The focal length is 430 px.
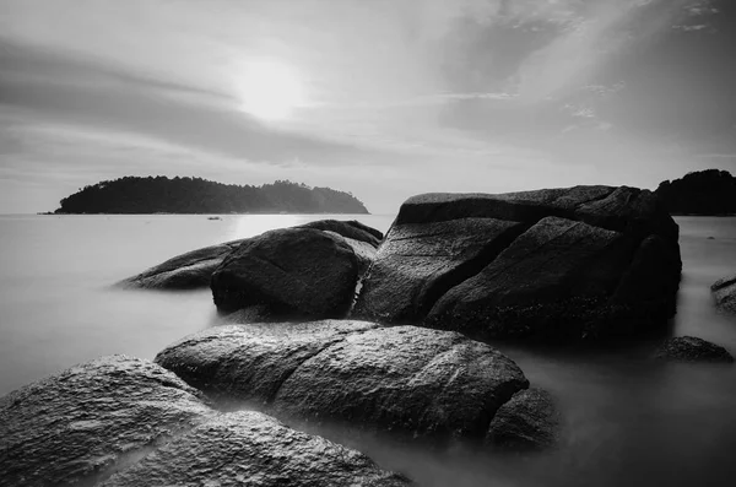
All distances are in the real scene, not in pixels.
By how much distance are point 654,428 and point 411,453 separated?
9.54ft

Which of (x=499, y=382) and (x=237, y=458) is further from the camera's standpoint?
(x=499, y=382)

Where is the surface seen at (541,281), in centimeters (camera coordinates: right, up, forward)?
(303, -66, 749)

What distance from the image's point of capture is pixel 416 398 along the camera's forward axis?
4.41 m

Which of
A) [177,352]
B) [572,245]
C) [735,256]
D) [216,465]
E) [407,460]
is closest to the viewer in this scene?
[216,465]

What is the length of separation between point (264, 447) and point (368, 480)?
0.83 meters

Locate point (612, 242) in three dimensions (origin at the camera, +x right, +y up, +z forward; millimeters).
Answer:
(4544, 23, 7957)

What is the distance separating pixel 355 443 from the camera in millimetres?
4285

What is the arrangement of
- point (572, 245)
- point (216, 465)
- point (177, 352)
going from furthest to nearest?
point (572, 245) > point (177, 352) > point (216, 465)

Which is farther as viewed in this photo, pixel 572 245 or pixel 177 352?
pixel 572 245

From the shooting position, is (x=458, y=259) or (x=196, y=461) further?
(x=458, y=259)

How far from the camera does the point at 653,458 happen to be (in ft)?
14.0

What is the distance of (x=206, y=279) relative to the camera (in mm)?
13008

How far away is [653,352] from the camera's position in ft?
23.0

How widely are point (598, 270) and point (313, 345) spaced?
5345mm

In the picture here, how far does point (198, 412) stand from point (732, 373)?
7.22m

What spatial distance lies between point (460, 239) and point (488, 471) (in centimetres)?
522

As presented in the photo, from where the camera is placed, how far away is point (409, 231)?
9.63 metres

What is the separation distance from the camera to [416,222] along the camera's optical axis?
32.3 ft

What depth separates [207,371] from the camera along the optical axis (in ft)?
17.9

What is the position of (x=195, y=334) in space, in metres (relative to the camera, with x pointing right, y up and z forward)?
(-2.55, -1.34, 6.34)

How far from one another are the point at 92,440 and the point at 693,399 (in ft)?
22.0

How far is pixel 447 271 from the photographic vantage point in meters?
7.87
